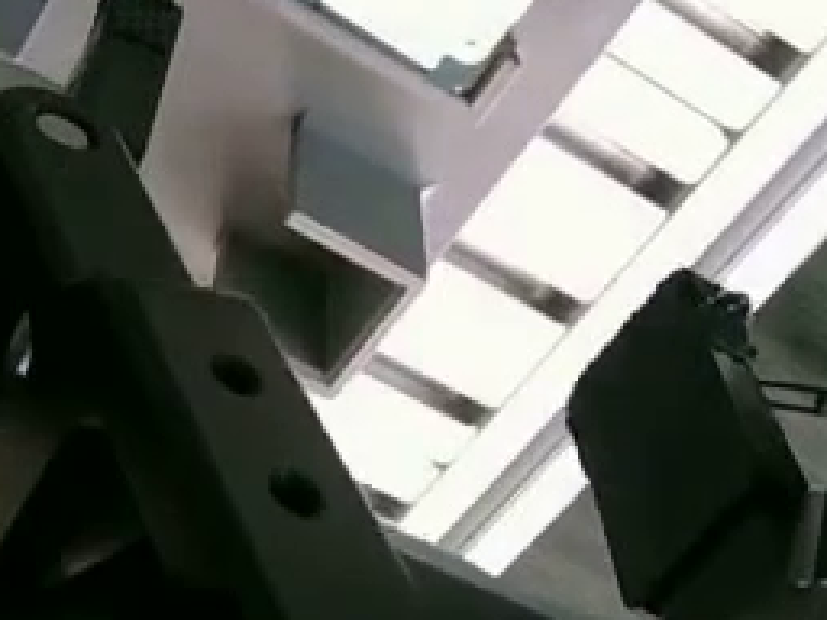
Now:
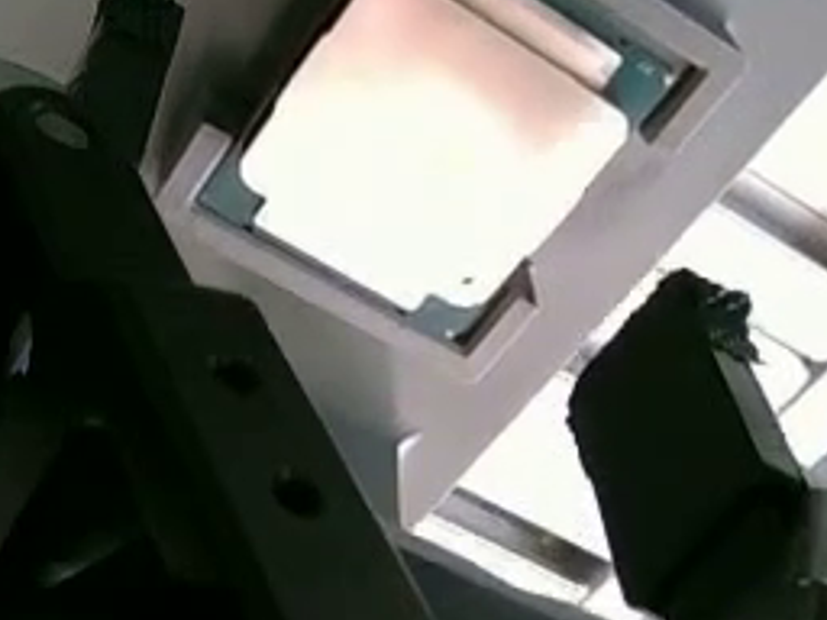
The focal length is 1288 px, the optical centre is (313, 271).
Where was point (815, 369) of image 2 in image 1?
[732, 137]
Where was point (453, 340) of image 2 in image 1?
[461, 94]
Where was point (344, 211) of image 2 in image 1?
out of view
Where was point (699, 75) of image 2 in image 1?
out of view
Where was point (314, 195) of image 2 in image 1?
out of view
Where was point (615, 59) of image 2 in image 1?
out of view
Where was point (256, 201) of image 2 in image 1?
out of view
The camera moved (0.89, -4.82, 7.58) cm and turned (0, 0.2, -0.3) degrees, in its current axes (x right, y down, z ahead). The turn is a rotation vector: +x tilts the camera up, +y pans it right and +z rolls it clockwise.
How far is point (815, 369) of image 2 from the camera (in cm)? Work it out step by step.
In image 1: (732, 137)
Lens distortion: small
With the camera's turn undone = (732, 137) rotated by (0, -0.2, 0.3) degrees = (728, 139)
Parallax in y = 139 - 369 = -230 px
Pixels from centre = 139 - 271 = -132 px
Depth = (focal length · move down - pixels from centre · move ahead) / parallax = (1288 · (-4.82) - (-132) · 7.58) / (-230) = (-6208.16 - (-1000.56)) / (-230) = -5207.6 / (-230) = 22.6 cm
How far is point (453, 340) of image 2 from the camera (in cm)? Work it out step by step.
In image 1: (461, 94)
Lens distortion: small
With the camera's turn undone = (461, 94) rotated by (0, -0.2, 0.3) degrees = (457, 95)
Parallax in y = 95 - 340 = -245 px
Pixels from centre = 95 - 271 = -176 px
Depth = (focal length · move down - pixels from centre · move ahead) / parallax = (1288 · (-4.82) - (-176) · 7.58) / (-245) = (-6208.16 - (-1334.08)) / (-245) = -4874.08 / (-245) = 19.9 cm
